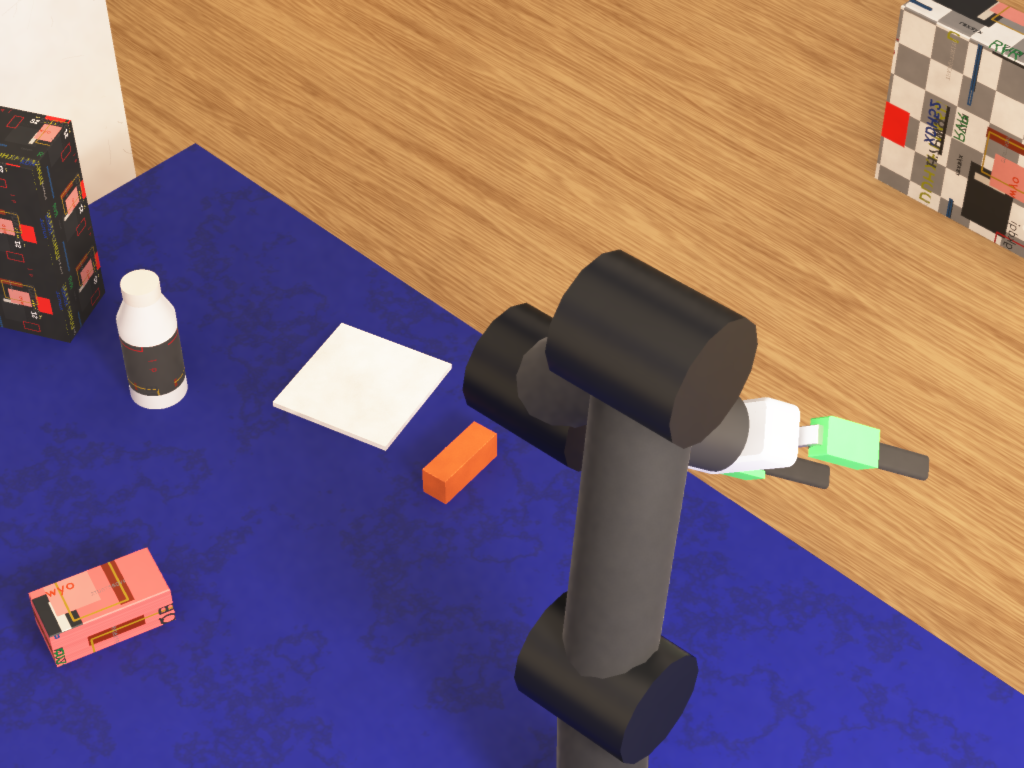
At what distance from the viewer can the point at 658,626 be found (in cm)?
116.4

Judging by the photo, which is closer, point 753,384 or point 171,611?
point 171,611

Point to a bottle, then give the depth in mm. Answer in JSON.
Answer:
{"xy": [150, 342], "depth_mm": 1591}

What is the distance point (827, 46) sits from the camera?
322.5cm

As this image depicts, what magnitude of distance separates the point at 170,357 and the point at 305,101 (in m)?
1.575

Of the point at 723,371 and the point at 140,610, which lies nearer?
the point at 723,371

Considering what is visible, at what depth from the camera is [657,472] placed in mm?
1070

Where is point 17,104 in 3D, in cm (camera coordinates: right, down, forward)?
(-45.8, -25.9, 187.8)

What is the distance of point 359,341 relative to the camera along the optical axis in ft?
5.545

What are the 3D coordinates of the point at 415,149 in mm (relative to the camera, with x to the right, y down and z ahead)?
(-145, -352, 3045)

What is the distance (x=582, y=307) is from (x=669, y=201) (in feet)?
6.387

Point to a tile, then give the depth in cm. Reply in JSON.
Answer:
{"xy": [362, 386], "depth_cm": 165.2}

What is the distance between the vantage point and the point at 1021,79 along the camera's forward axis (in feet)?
8.822

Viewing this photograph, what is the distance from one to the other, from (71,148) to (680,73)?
1698 millimetres

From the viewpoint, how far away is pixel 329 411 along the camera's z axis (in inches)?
64.26

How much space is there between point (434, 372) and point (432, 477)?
0.442ft

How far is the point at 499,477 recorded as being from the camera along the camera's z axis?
1586mm

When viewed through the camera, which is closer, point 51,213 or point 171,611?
point 171,611

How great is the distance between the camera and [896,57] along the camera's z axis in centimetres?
282.8
